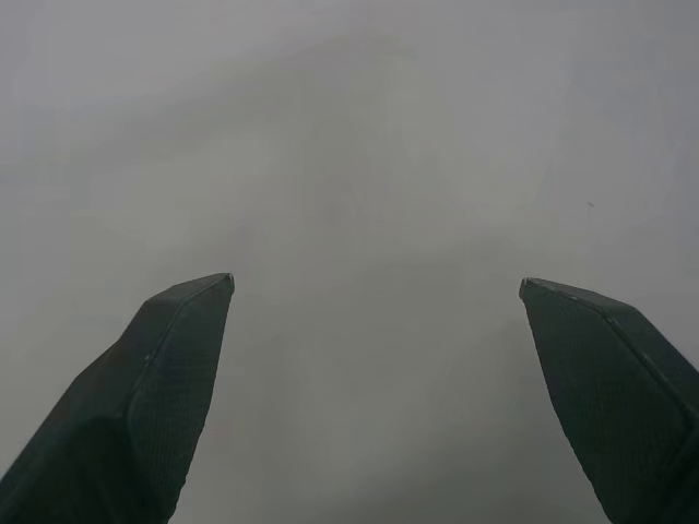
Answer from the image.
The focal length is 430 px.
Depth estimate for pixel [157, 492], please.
It's roughly 6.3 centimetres from the lens.
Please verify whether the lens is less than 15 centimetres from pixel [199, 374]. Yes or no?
yes
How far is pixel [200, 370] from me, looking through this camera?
The camera is 7.9 centimetres from pixel [200, 370].
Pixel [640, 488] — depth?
About 6.2 centimetres.
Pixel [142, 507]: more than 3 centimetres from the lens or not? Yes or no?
yes
